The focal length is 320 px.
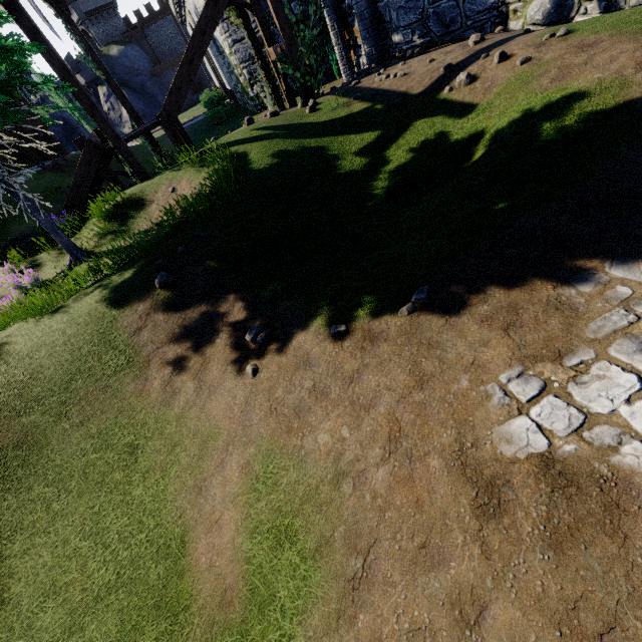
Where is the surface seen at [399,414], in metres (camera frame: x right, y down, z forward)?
(0.69, 0.82, 2.81)

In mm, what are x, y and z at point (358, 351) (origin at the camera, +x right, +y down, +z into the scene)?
(408, 332, 3480)

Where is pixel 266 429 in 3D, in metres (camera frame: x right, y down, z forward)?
(-0.58, 1.15, 3.40)

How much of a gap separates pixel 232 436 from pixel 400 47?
1323 centimetres

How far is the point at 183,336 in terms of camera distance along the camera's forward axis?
16.6ft

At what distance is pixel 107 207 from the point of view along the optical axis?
9.48 metres

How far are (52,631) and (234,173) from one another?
7968mm

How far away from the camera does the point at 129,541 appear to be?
3.31 meters

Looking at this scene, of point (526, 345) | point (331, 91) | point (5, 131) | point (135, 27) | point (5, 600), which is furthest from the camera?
point (135, 27)

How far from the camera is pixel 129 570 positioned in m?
3.11

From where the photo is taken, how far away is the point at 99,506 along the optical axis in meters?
3.72

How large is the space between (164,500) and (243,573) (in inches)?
52.7

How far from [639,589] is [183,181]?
10.6 meters

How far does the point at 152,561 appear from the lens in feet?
10.1

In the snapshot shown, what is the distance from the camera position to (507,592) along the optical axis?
6.15ft

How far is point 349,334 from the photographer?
3719 mm

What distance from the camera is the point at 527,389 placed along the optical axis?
2520 mm

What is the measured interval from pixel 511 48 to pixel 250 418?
27.7ft

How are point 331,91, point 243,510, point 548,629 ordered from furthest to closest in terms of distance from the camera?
point 331,91, point 243,510, point 548,629

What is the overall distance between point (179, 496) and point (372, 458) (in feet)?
7.20

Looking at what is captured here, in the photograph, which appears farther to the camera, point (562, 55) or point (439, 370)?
point (562, 55)

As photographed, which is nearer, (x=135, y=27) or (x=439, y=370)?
(x=439, y=370)

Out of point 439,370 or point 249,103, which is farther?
point 249,103
